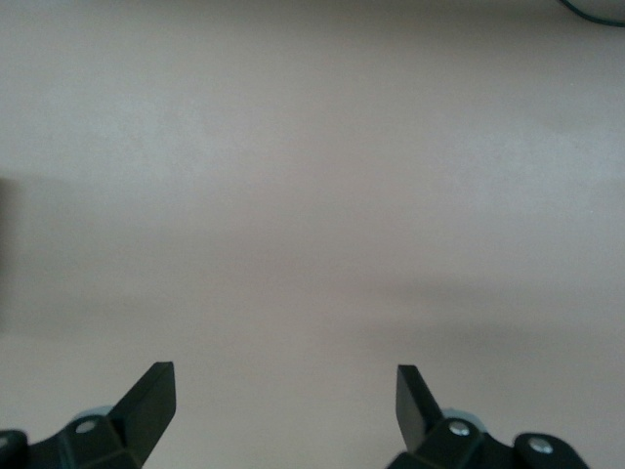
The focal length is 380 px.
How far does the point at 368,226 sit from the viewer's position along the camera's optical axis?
574 millimetres

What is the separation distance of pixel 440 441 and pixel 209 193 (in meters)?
0.518

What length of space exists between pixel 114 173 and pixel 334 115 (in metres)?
0.339

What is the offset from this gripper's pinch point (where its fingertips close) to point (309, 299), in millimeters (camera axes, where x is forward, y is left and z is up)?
(420, -2, -38)

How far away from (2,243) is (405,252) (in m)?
0.615

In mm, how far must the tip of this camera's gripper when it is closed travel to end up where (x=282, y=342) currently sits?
441

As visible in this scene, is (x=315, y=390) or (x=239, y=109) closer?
(x=239, y=109)

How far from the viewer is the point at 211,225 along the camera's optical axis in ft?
1.873

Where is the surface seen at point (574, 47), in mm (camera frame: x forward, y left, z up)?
(551, -382, 278)

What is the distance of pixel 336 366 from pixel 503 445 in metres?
0.512

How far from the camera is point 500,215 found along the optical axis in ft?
1.884

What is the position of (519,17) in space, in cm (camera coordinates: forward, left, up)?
(54.6, -29.8, 32.0)

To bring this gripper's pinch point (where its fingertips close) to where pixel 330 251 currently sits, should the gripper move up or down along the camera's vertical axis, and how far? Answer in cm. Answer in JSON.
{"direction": "up", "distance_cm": 3.6}

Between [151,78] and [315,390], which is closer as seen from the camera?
[151,78]

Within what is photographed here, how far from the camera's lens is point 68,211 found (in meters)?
0.567

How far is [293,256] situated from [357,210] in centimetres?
12.0

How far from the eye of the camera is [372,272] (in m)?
0.581

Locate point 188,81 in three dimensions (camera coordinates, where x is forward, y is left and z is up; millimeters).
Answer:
(551, 185, 226)

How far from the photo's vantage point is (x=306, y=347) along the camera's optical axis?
59.1cm

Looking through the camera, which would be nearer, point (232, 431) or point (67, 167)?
point (67, 167)

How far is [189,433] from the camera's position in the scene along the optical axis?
603 millimetres

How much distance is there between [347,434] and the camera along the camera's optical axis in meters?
0.606

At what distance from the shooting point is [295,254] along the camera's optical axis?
0.577 metres

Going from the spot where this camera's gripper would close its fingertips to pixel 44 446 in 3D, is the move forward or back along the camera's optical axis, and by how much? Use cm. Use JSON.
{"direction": "back", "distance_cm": 5.9}

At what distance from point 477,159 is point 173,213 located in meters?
0.464
